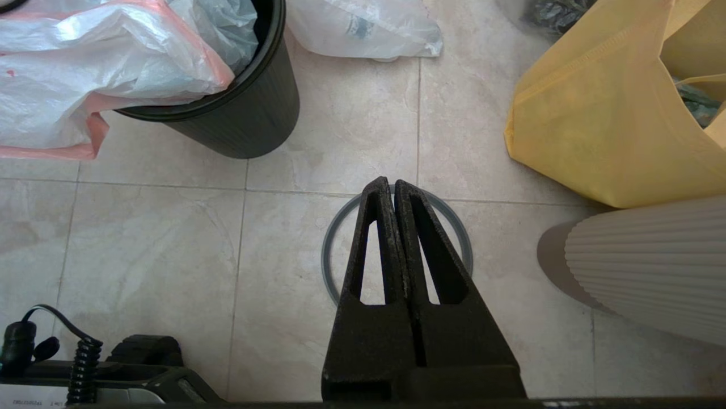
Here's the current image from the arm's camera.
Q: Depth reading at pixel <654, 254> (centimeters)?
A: 39.0
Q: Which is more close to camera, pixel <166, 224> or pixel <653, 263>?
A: pixel <653, 263>
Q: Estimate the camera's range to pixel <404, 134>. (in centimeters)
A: 65.8
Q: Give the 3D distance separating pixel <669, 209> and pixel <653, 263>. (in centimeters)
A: 6.3
